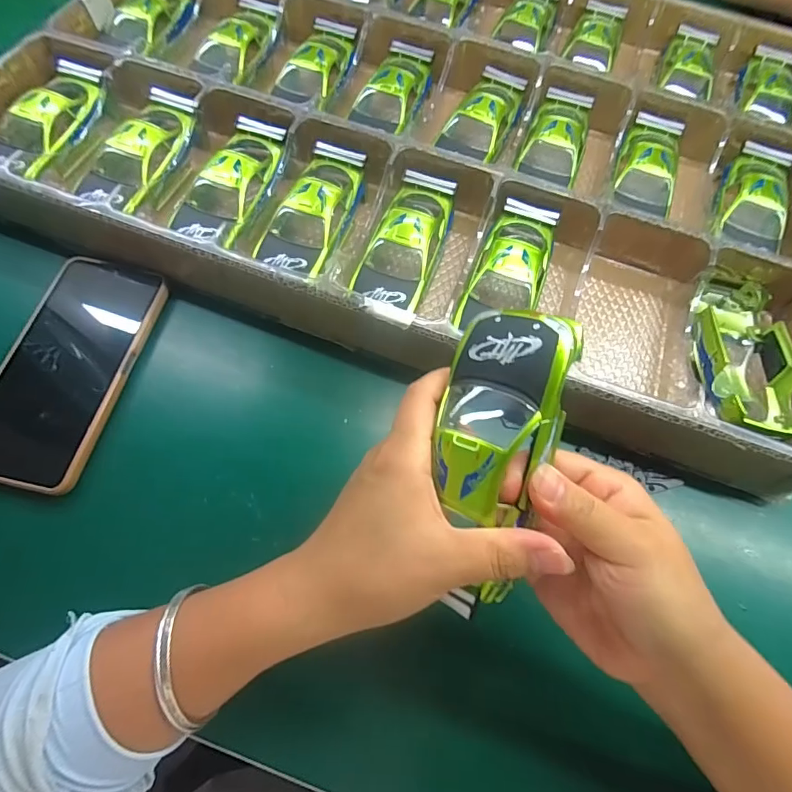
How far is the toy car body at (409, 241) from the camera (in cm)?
34.2
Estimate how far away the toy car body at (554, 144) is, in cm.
40.0
